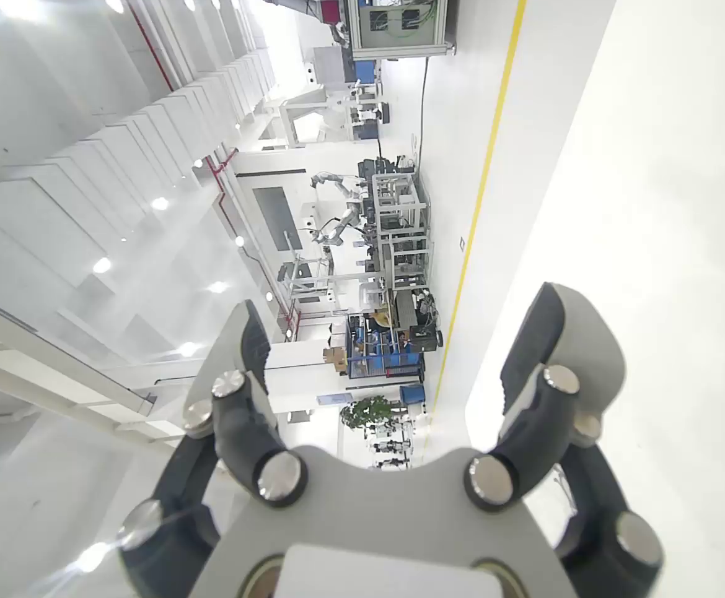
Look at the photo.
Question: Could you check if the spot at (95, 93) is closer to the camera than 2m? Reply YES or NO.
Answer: NO

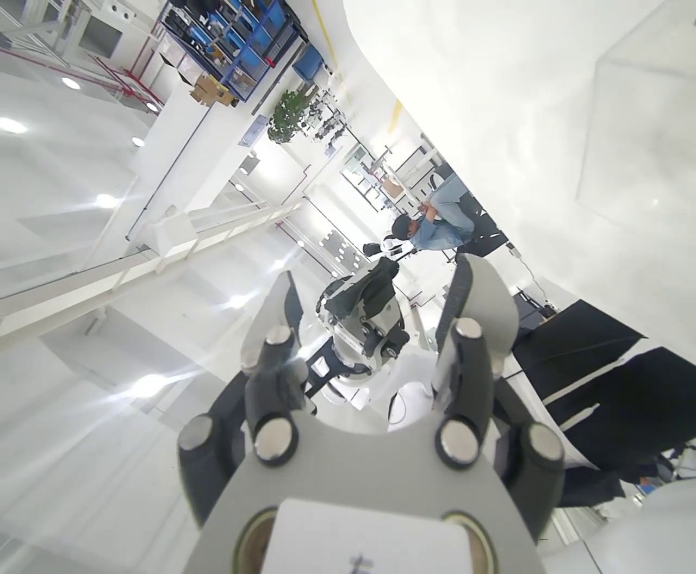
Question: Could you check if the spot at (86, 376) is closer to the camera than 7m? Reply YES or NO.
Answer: YES

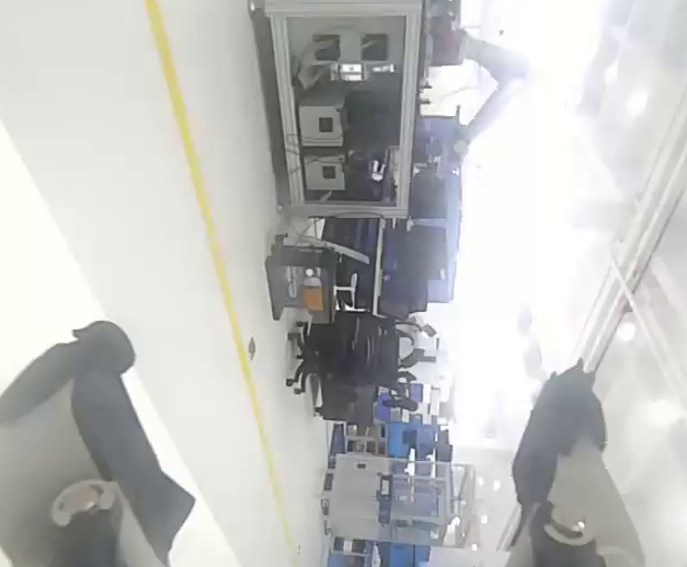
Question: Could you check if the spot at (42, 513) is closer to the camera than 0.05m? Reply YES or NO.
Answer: NO

